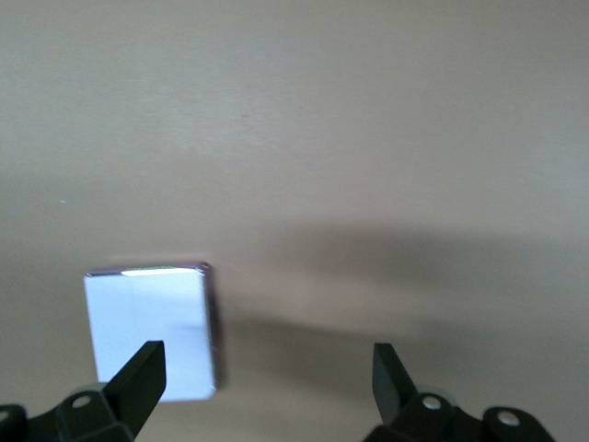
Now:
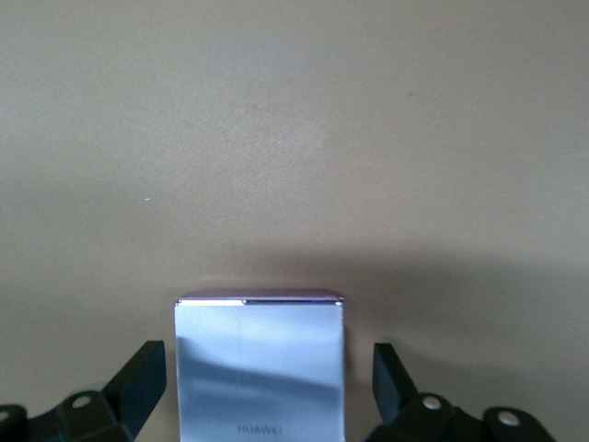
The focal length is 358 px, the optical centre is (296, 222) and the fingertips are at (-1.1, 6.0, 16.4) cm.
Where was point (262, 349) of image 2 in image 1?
[149, 313]
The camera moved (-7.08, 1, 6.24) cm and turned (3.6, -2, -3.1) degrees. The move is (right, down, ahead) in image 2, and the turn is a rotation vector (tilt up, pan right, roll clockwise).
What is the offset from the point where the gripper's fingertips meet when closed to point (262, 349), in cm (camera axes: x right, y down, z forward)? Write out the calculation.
In image 1: (149, 313)
Lens distortion: small
Corrected for the turn = (149, 313) rotated by (-3.6, 2, 3.1) degrees = (156, 328)
Shift in x = 156 - 262 = -106 px
Pixels from centre = 156 - 296 = -140 px
Depth = (focal length × move right - pixels from centre × move ahead) / shift = (358 × (-7.08) - (-140) × 6.24) / (-106) = (-2534.64 - (-873.6)) / (-106) = -1661.04 / (-106) = 15.7 cm
Right of the camera = (x - centre x) × depth / focal length = (262 - 296) × 15.7 / 358 = -1.5 cm
Down from the camera = (y - centre y) × depth / focal length = (349 - 222) × 15.7 / 358 = 5.6 cm
Offset = (right, down, depth) - fingertips = (-1.5, 5.6, 15.7) - (-1.1, 6.0, 16.4) = (-0.4, -0.4, -0.7) cm
If I closed now, would that point be between the fingertips? yes
